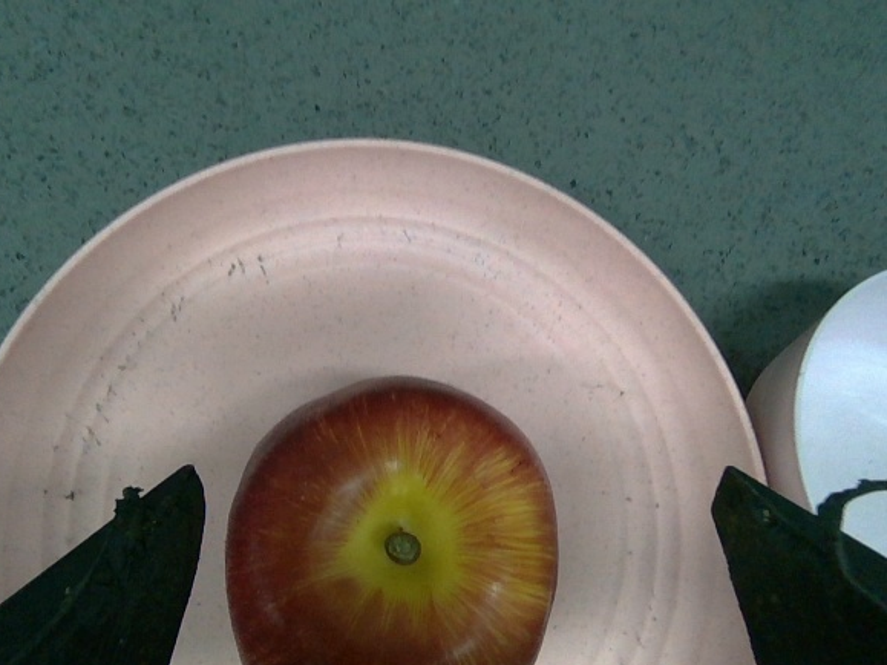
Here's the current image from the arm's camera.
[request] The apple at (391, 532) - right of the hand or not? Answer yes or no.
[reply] no
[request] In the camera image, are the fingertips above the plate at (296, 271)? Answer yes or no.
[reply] No.
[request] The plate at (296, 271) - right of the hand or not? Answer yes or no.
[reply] no
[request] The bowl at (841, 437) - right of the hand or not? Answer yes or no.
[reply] yes
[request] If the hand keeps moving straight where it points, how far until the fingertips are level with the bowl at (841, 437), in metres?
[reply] Approximately 0.096 metres.
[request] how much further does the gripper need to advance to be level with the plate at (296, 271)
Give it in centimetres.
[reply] Still 11.2 centimetres.
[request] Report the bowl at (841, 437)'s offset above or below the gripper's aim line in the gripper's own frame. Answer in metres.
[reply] Go 0.059 metres down.
